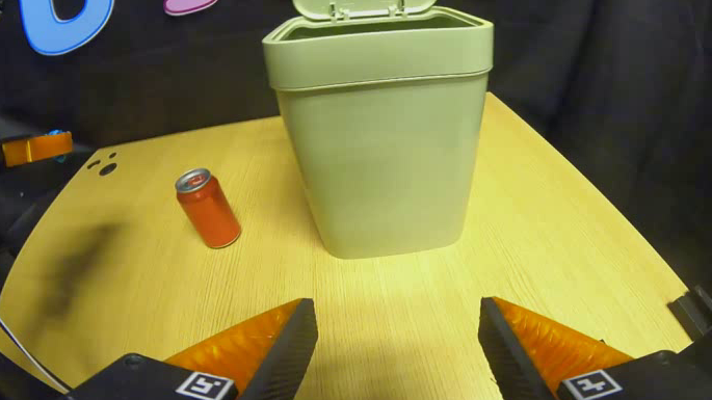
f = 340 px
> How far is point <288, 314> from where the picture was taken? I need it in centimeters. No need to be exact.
About 14 cm from the camera.
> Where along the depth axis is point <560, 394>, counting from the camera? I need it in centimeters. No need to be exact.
7 cm from the camera.
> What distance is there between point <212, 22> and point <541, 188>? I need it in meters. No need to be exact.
About 0.66 m, straight-line.
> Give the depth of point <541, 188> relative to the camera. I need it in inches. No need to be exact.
Maybe 17 in.
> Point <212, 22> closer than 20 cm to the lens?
no
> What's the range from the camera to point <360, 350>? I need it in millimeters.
Somewhere near 304 mm.
